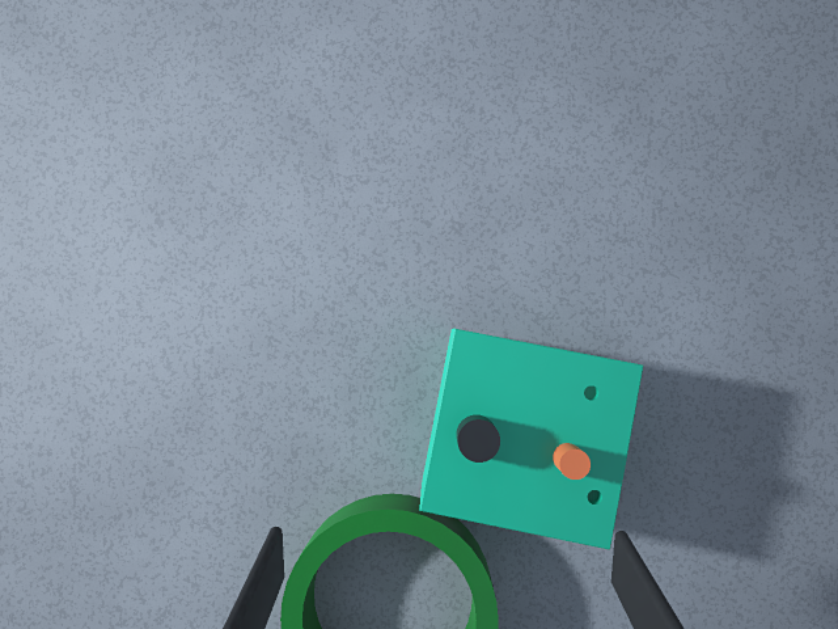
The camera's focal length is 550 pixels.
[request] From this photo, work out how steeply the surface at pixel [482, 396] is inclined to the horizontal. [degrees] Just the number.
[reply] 0
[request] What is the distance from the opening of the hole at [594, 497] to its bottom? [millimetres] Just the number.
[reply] 5
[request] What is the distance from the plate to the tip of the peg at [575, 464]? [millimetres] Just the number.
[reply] 12
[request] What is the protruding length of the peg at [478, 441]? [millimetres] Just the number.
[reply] 12
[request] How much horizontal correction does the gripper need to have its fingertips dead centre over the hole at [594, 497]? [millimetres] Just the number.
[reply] 61
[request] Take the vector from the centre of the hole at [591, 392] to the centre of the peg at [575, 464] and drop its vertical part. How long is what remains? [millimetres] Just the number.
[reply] 28
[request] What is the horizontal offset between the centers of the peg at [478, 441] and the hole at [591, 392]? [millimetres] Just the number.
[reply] 50
